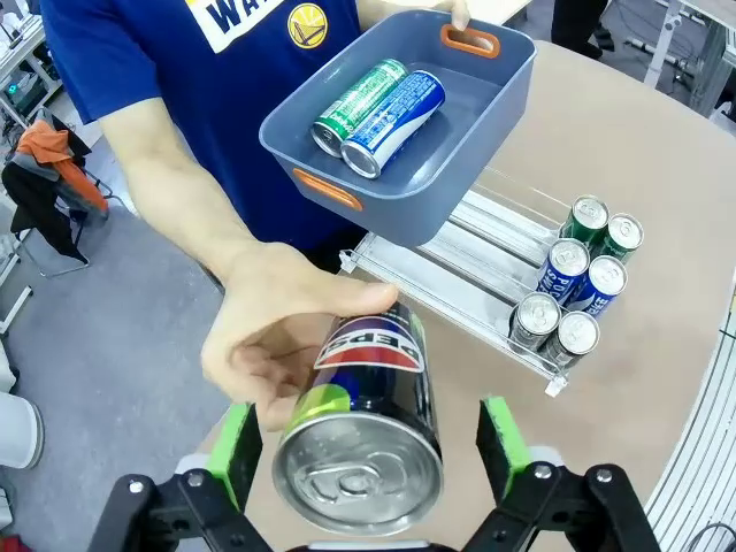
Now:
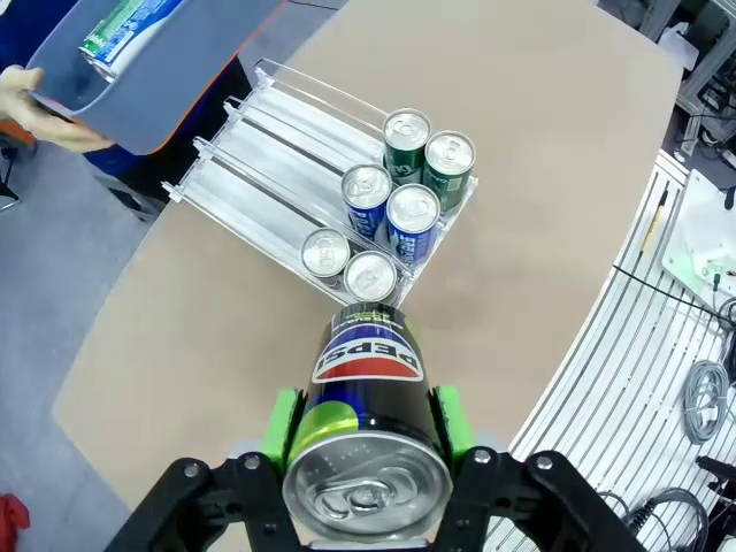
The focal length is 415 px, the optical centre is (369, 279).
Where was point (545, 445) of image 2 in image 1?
[669, 488]
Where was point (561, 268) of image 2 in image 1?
[687, 327]
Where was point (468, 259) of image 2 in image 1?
[620, 324]
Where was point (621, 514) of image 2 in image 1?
[727, 543]
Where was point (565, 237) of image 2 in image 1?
[687, 302]
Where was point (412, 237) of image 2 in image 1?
[607, 299]
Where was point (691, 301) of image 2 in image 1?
out of view
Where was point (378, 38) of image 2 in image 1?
[519, 132]
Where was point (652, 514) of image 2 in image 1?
out of view
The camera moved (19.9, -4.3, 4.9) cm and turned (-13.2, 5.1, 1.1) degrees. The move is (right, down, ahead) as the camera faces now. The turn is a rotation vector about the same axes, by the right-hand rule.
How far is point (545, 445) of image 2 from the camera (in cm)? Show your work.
Same point in image 1: (669, 488)
Lens distortion: too large to triangulate
Estimated depth ≈ 58.7 cm
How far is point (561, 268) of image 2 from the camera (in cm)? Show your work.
Same point in image 1: (687, 327)
Lens distortion: too large to triangulate
Estimated depth ≈ 51.1 cm
